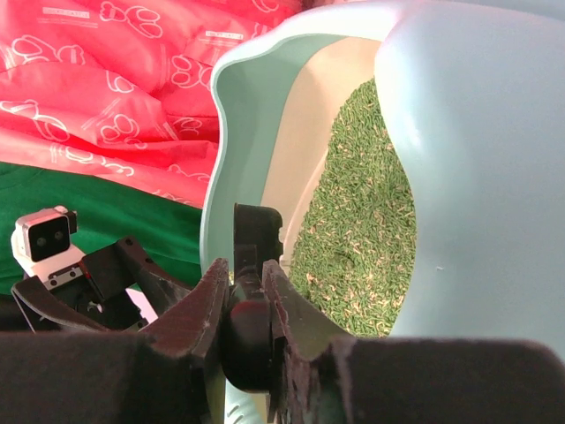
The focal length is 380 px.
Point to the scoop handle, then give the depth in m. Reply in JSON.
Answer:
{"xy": [252, 291], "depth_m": 0.116}

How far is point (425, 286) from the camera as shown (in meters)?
0.134

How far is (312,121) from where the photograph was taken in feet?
1.340

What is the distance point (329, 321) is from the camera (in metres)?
0.090

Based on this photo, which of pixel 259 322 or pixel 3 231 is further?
pixel 3 231

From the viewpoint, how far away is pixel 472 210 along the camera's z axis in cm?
12.1

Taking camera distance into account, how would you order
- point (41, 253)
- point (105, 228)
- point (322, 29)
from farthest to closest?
1. point (105, 228)
2. point (41, 253)
3. point (322, 29)

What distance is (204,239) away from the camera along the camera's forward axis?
1.248 feet

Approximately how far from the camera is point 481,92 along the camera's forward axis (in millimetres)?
122

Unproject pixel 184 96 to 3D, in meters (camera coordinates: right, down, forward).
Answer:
(-0.115, -0.134, 0.438)

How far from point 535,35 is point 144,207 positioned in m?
0.501

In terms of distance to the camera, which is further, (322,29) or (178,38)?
(178,38)

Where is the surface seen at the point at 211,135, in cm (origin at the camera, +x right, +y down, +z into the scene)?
(-9.0, -9.6, 47.4)

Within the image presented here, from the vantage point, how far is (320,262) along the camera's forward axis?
1.379 feet

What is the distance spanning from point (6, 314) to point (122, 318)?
0.115 meters

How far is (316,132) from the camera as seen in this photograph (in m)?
0.415

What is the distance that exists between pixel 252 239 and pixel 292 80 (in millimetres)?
226

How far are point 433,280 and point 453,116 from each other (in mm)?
53
